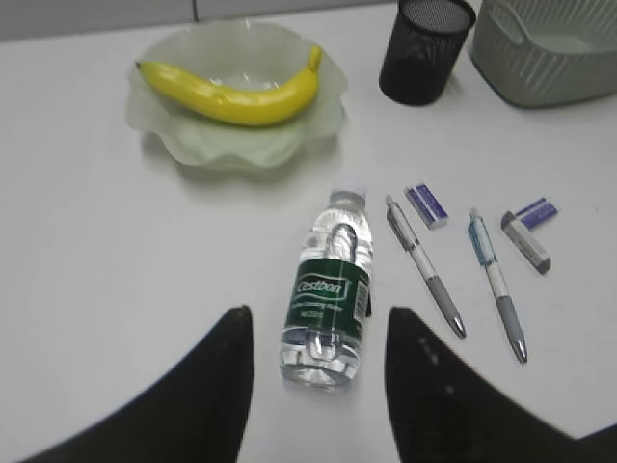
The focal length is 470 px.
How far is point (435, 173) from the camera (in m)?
0.49
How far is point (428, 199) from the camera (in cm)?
45.6
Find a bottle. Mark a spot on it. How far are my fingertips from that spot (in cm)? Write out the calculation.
Where the fingertips would meet: pixel (319, 353), depth ≈ 12.0 cm
Bottle: pixel (333, 290), depth ≈ 34.6 cm
Ahead = object depth − fingertip depth = 34.6 − 12.0 = 22.6 cm
Right of the fingertips ≈ 1.5 cm
Down from the fingertips ≈ 2.1 cm
Straight-line distance = √(ahead² + right² + down²) = √(22.6² + 1.5² + 2.1²) = 22.7 cm
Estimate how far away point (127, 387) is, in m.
0.35
